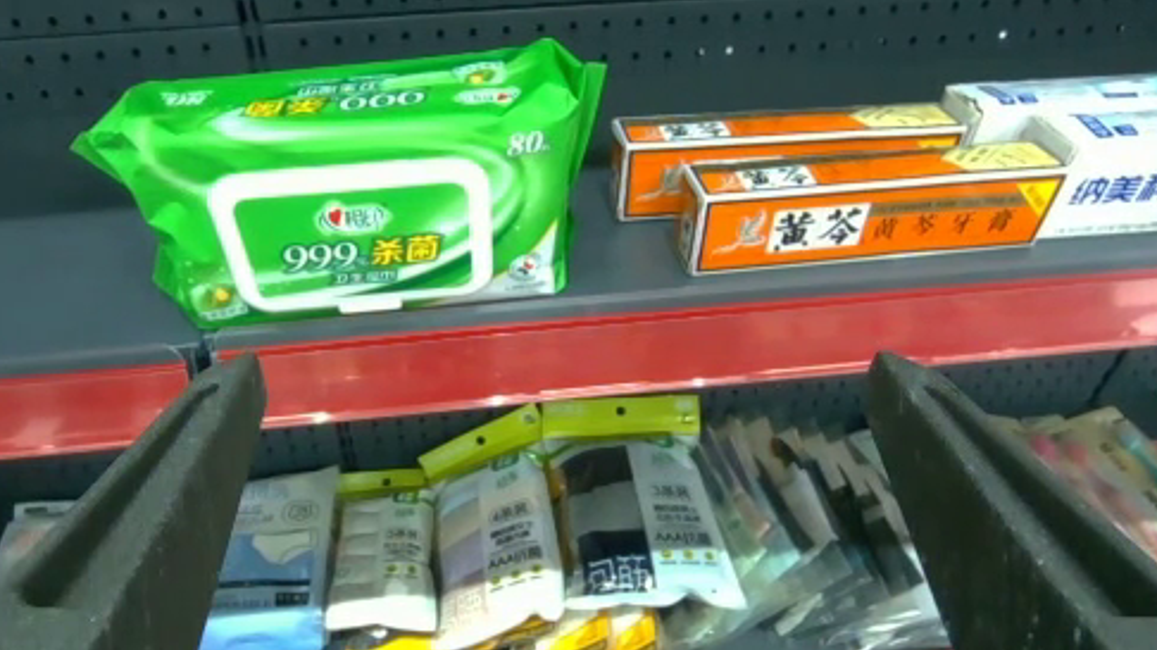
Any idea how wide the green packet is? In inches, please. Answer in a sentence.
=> I'd put it at 4.3in.
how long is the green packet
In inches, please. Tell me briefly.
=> 7.4in or so.
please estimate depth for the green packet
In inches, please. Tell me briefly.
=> About 12.5in.
